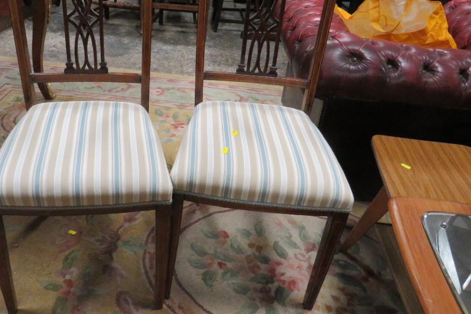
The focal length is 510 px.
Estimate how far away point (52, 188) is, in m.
1.102
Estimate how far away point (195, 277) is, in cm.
142.7
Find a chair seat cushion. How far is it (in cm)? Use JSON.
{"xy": [77, 159], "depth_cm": 116.2}
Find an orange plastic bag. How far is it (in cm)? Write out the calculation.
Pixel: (401, 20)
Edge pixels: (335, 11), (448, 26)
Size in pixels = sqrt((448 - 335)**2 + (26 - 11)**2) = 114 px
Actual size ~ 36.8 cm
Depth = focal length * actual size / size in pixels = 510 * 36.8 / 114 = 164.6 cm
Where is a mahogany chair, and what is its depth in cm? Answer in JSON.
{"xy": [77, 130], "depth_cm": 126.0}
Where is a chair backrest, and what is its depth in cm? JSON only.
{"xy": [82, 0], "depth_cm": 140.5}
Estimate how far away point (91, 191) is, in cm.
111.0
